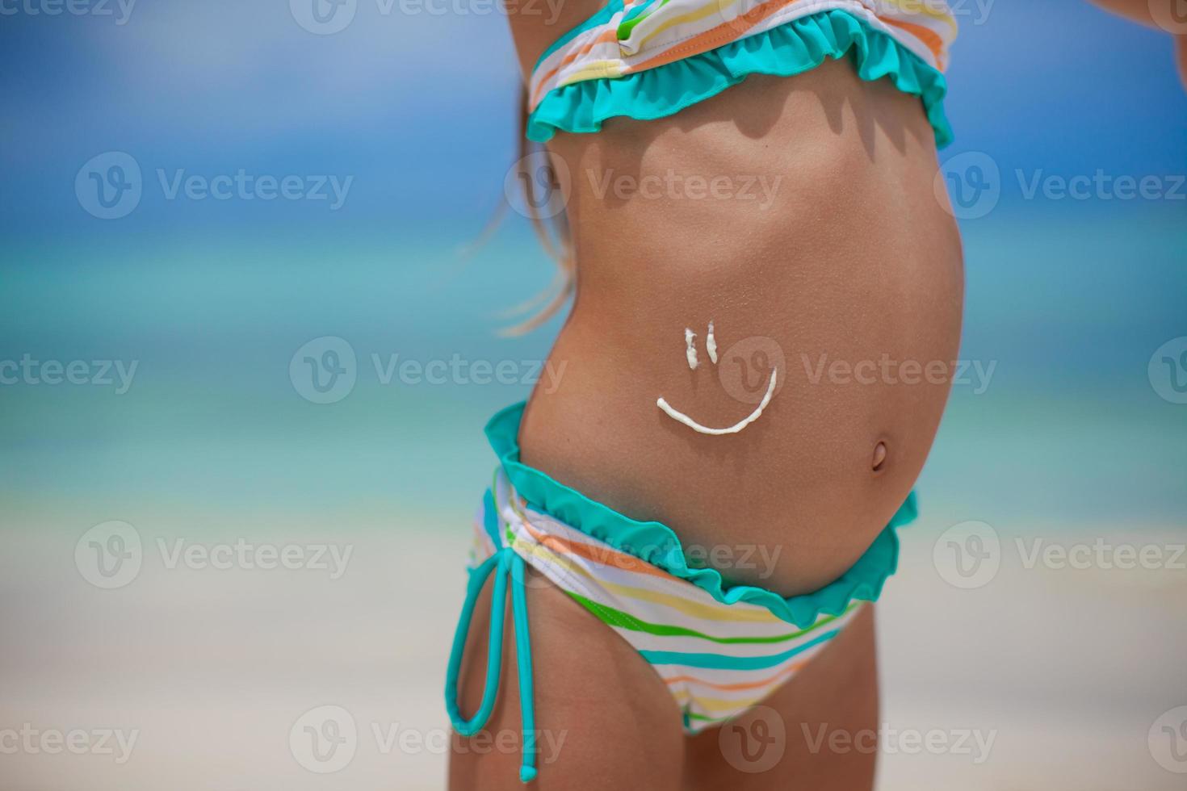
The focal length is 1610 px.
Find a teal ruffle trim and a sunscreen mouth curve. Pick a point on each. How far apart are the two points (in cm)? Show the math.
Teal ruffle trim: pixel (671, 548), depth ~ 76.8 cm
Sunscreen mouth curve: pixel (719, 431), depth ~ 76.7 cm
Gap across the image ~ 6.1 cm
Depth gap = 76.8 - 76.7 = 0.1 cm
Distance = sqrt(gap across the image**2 + depth gap**2) = sqrt(6.1**2 + 0.1**2) = 6.1 cm
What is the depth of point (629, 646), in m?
0.78
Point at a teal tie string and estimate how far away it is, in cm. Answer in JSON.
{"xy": [495, 651], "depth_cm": 78.7}
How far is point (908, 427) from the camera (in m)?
0.81
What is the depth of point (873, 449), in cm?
79.0
